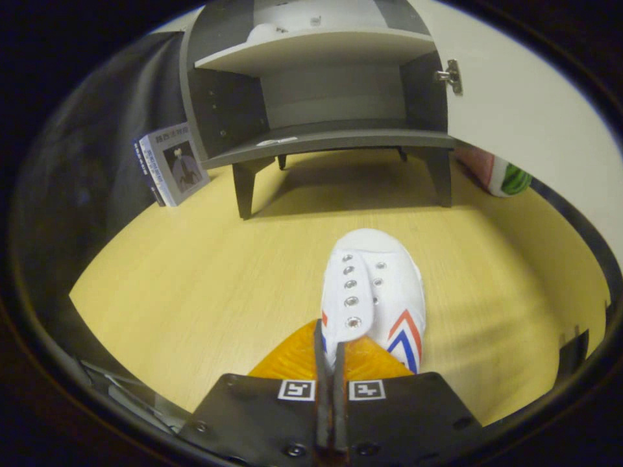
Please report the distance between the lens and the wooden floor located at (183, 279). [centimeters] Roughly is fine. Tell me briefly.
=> About 24 centimetres from the camera.
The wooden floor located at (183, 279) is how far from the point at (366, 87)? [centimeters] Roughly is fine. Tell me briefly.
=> 56 centimetres
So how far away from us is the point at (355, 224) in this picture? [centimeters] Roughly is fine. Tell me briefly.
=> 27 centimetres from the camera.
